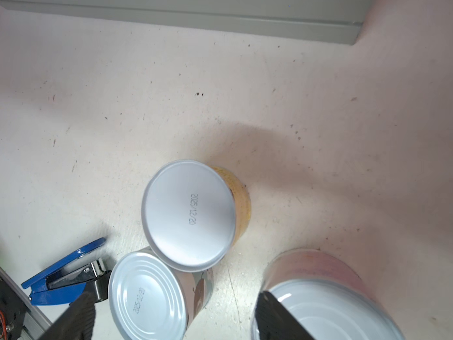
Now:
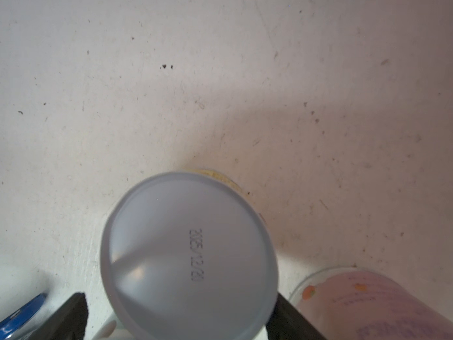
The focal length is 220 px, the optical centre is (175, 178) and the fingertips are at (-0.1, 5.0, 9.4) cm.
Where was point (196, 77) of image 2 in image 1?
[218, 102]
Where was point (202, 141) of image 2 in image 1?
[217, 146]
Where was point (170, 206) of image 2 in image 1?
[182, 178]
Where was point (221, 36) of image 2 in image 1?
[237, 76]
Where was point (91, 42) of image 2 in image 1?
[154, 76]
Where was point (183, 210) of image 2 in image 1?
[188, 181]
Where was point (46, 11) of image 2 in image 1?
[129, 55]
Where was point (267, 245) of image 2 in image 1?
[232, 208]
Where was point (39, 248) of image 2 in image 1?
[105, 207]
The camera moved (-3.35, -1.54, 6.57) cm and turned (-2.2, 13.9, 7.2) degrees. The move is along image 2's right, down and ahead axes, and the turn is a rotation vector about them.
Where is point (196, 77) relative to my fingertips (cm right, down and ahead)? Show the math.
Match in image 1: (218, 102)
Lens distortion: small
Without the rotation = (218, 102) rotated by (2.2, -13.9, -7.2) degrees = (154, 92)
Disparity in x = 154 - 196 = -42 px
Pixels from centre = 154 - 175 = -21 px
Depth = (focal length * move right - pixels from centre * move ahead) / disparity = (220 * (-3.35) - (-21) * 6.57) / (-42) = (-737 - (-137.97)) / (-42) = -599.03 / (-42) = 14.3 cm
Right of the camera ≈ 1.4 cm
Down from the camera ≈ -6.2 cm
From the fingertips = (right, down, depth) - fingertips = (1.4, -6.2, 14.3) - (-0.1, 5.0, 9.4) = (1.5, -11.2, 4.9) cm
Is that point where the fingertips would close? no
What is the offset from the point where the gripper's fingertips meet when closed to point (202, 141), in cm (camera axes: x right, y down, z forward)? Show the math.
Match in image 1: (217, 146)
Lens distortion: small
Without the rotation = (217, 146) rotated by (2.2, -13.9, -7.2) degrees = (159, 136)
Disparity in x = 159 - 202 = -43 px
Pixels from centre = 159 - 175 = -16 px
Depth = (focal length * move right - pixels from centre * move ahead) / disparity = (220 * (-3.35) - (-16) * 6.57) / (-43) = (-737 - (-105.12)) / (-43) = -631.88 / (-43) = 14.7 cm
Right of the camera = (x - centre x) * depth / focal length = (202 - 175) * 14.7 / 220 = 1.8 cm
Down from the camera = (y - centre y) * depth / focal length = (141 - 178) * 14.7 / 220 = -2.5 cm
From the fingertips = (right, down, depth) - fingertips = (1.8, -2.5, 14.7) - (-0.1, 5.0, 9.4) = (1.9, -7.5, 5.3) cm
Is that point where the fingertips would close? no
